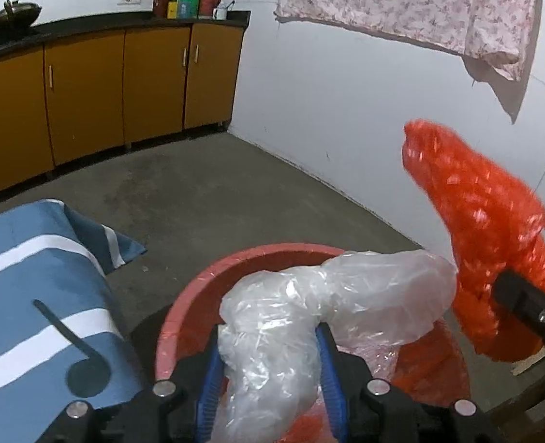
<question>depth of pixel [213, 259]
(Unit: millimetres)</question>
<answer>1007 millimetres</answer>
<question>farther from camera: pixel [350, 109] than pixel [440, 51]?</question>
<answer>Yes</answer>
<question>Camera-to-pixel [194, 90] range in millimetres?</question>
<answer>1619 millimetres</answer>
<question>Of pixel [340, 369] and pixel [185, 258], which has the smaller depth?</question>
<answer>Pixel [340, 369]</answer>
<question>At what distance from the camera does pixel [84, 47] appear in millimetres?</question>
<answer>1019 millimetres</answer>
